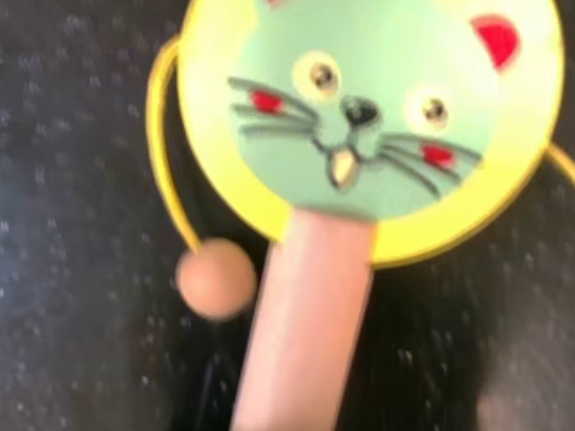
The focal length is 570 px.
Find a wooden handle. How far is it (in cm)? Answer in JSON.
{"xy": [319, 265], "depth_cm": 7.5}
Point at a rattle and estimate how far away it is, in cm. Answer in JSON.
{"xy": [368, 71], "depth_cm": 7.1}
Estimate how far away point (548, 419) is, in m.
0.094
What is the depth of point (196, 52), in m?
0.074
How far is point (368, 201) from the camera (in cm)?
7.5
